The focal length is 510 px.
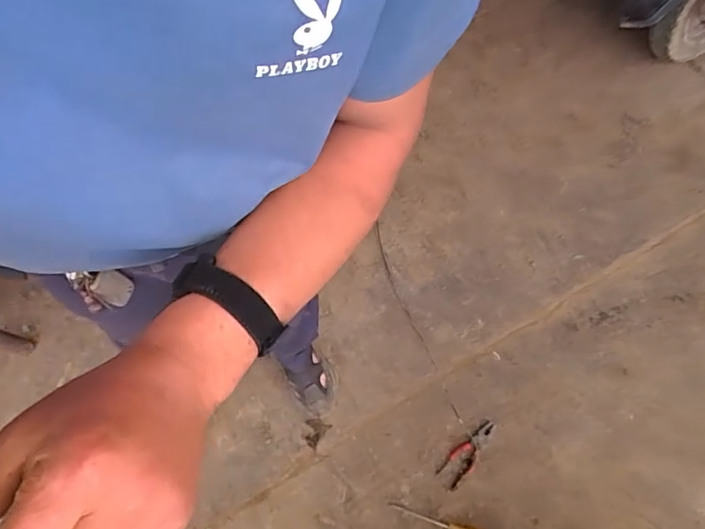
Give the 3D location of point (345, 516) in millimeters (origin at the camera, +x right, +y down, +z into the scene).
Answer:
(-17, 632, 1287)

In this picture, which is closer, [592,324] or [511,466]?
[511,466]

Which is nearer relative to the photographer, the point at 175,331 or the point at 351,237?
the point at 175,331

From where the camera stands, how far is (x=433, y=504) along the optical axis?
130.3cm

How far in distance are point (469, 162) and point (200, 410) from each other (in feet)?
5.086

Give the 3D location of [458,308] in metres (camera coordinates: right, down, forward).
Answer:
(0.305, 0.126, 1.456)

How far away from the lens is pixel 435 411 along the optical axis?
53.72 inches

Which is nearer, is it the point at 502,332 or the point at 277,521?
the point at 277,521

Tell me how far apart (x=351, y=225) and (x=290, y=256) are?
52 mm

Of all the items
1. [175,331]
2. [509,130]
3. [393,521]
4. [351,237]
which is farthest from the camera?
[509,130]

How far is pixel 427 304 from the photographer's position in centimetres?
146.7

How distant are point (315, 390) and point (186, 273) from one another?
103.2cm

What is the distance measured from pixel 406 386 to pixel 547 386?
1.332 feet

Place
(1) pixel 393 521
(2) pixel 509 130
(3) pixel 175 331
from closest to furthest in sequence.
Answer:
(3) pixel 175 331 < (1) pixel 393 521 < (2) pixel 509 130

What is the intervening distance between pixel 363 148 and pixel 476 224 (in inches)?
50.34

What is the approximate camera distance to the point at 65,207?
298 millimetres

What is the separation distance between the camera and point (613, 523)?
1315 mm

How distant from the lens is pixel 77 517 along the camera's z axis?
0.702 ft

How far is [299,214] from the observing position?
0.348m

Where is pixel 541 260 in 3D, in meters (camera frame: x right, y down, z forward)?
(0.589, -0.014, 1.570)

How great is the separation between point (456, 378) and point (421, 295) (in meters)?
0.259

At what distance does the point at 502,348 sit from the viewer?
145.7 centimetres

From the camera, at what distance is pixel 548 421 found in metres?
1.388
